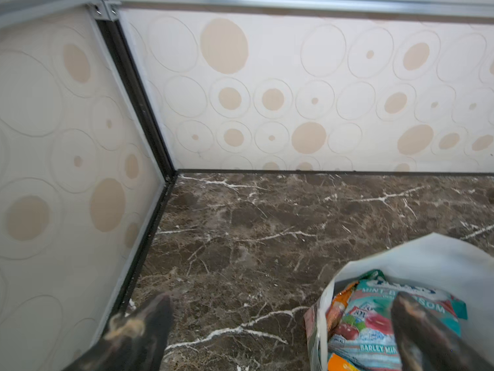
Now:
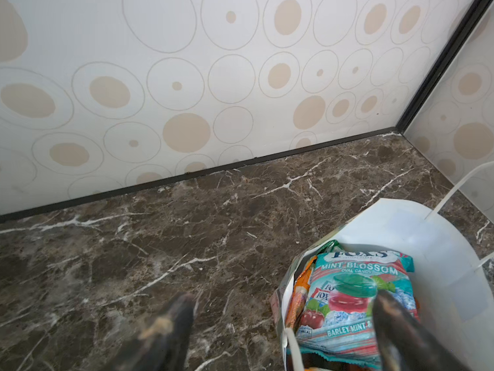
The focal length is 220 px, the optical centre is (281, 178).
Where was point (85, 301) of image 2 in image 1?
[226, 233]
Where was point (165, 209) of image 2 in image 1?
[281, 190]
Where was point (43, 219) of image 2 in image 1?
[207, 176]
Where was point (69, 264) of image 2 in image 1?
[219, 208]
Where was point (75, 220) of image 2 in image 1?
[224, 182]
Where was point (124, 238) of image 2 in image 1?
[253, 202]
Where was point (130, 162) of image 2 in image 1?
[264, 152]
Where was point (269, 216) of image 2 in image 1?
[363, 219]
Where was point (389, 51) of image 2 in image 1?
out of view
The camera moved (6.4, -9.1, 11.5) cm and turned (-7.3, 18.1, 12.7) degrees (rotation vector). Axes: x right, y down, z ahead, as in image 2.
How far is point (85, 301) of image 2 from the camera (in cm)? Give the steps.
Match in image 1: (226, 233)
Lens distortion: small, but non-square pixels can throw off triangulation
Depth ≈ 37.7 cm
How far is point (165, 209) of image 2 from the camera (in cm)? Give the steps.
Match in image 1: (281, 190)
Lens distortion: small
With the camera's turn undone = (281, 190) rotated by (7.3, -18.1, -12.7) degrees = (209, 170)
Shift in x = 209 - 165 = 44 px
Pixels from centre = 209 - 281 = -72 px
Depth = (focal length * move right - pixels from centre * move ahead) / shift = (220 * 6.4 - (-72) * 11.5) / 44 = (1408 - (-828)) / 44 = 2236 / 44 = 50.8 cm
